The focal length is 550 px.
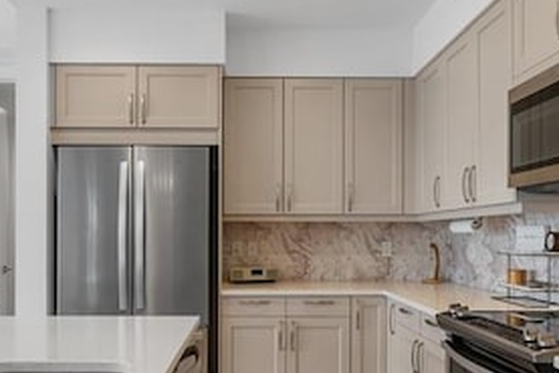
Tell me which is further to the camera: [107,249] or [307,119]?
[307,119]

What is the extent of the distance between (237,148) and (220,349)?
53.1 inches

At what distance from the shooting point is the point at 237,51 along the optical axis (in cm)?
388

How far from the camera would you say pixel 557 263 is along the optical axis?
278 centimetres

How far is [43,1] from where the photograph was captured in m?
3.27

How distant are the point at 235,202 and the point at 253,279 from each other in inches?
21.1

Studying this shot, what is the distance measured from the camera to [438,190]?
3392mm

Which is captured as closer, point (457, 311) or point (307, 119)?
point (457, 311)

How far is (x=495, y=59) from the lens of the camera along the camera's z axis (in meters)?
2.70

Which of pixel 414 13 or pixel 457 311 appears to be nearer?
pixel 457 311

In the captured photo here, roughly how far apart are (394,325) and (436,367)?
674 mm

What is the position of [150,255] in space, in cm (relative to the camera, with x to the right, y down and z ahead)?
(-81, 43, 330)

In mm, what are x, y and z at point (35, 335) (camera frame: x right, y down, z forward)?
(-821, 500, 1722)

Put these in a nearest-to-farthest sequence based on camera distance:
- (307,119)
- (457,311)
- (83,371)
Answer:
1. (83,371)
2. (457,311)
3. (307,119)

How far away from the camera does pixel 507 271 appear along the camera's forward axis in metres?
3.16

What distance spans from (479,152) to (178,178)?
5.56 ft

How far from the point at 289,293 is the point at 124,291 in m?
1.02

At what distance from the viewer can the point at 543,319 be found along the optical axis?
2161 mm

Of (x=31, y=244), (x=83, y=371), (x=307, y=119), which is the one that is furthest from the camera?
(x=307, y=119)

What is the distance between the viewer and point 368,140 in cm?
389

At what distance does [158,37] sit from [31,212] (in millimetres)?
1370

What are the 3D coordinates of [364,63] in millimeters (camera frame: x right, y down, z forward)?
(551, -831, 3944)

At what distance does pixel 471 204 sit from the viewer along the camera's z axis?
115 inches
